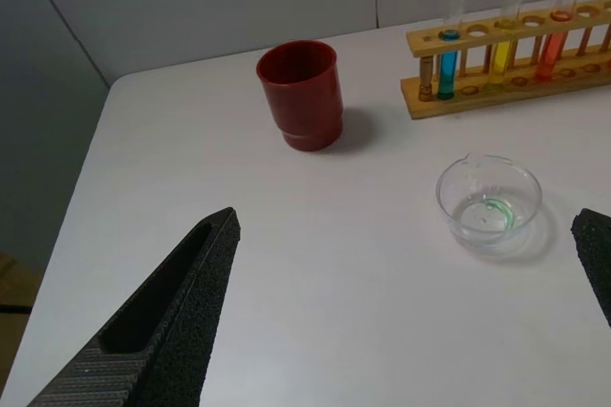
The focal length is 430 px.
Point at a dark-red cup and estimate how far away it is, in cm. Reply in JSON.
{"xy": [296, 68], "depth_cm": 47.3}
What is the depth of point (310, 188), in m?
0.449
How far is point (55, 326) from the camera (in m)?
0.382
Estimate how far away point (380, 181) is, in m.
0.447
